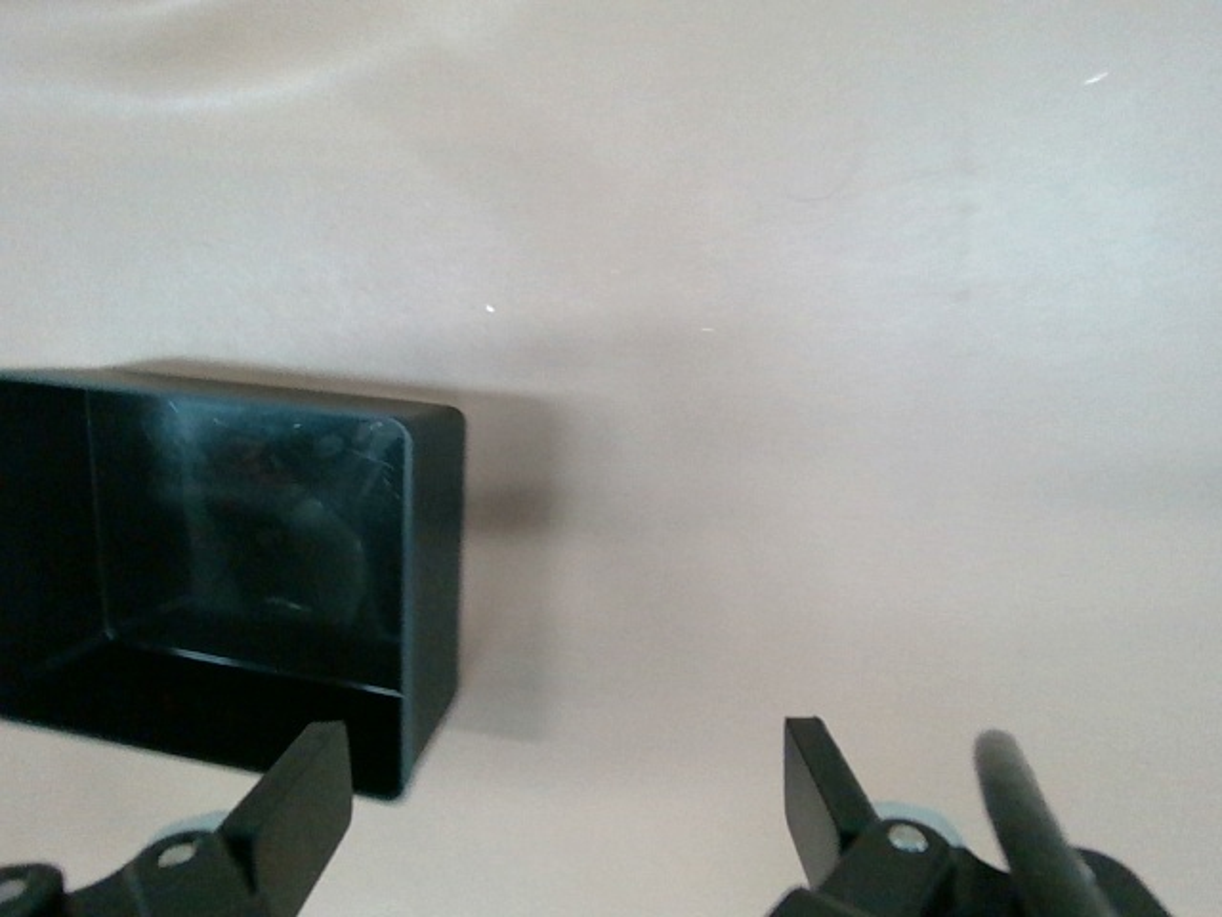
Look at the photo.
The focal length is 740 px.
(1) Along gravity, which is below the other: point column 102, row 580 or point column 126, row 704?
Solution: point column 102, row 580
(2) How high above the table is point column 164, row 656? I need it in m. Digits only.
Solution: 0.031
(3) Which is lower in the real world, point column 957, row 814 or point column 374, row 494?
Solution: point column 957, row 814
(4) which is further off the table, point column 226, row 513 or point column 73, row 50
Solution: point column 226, row 513
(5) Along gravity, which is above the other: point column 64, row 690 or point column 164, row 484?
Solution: point column 64, row 690
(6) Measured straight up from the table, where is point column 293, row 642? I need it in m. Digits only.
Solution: 0.020
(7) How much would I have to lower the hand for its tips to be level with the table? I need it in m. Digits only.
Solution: 0.320
